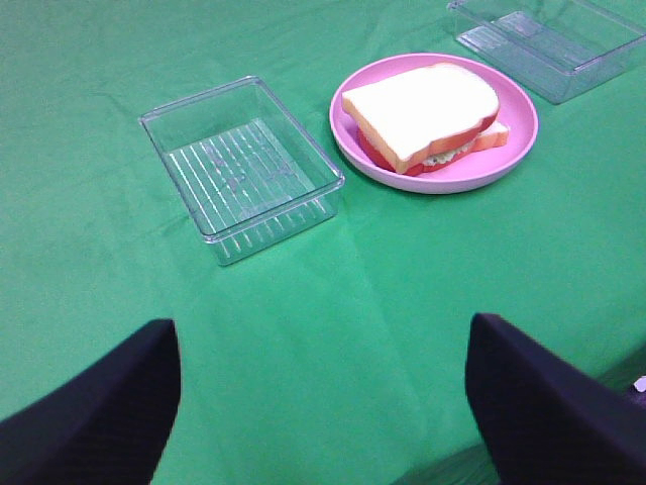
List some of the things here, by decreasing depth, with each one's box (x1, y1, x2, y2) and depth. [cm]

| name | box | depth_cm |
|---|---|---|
| clear plastic container | [448, 0, 646, 104] | 63.4 |
| clear plastic container | [140, 77, 344, 265] | 50.9 |
| pink plate | [329, 53, 539, 194] | 49.4 |
| sandwich | [342, 63, 509, 176] | 47.8 |

